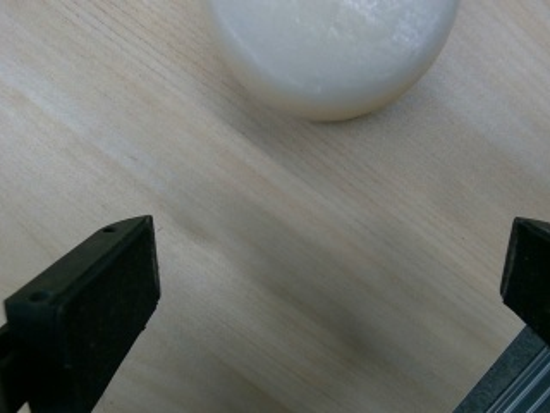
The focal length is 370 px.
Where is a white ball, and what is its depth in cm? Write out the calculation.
Pixel: (327, 55)
Edge pixels: (224, 60), (433, 60)
Apparent size = 433 - 224 = 209 px
True size ≈ 5.1 cm
Depth = focal length * true size / apparent size = 370 * 5.1 / 209 = 9.0 cm
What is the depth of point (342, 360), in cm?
13.6
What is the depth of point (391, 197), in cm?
12.9
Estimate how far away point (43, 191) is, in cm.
12.7
